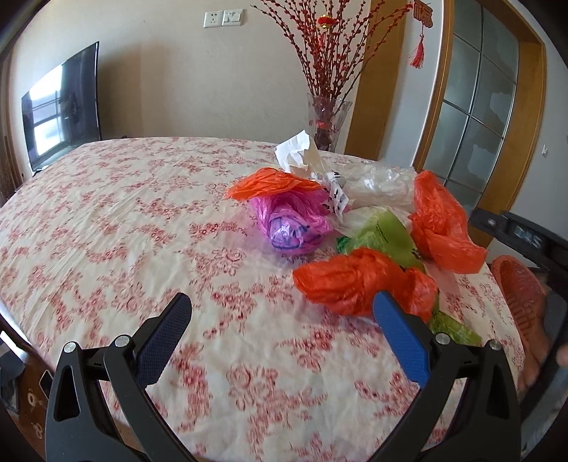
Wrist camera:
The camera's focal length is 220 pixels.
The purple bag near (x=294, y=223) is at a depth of 207mm.
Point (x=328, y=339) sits 164mm from the camera.
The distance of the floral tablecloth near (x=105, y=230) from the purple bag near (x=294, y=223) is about 245mm.
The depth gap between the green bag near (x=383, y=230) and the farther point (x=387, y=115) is 572mm.
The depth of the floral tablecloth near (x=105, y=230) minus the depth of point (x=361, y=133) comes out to -632mm.
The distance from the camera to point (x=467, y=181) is 1195mm.
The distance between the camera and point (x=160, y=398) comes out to 102mm.
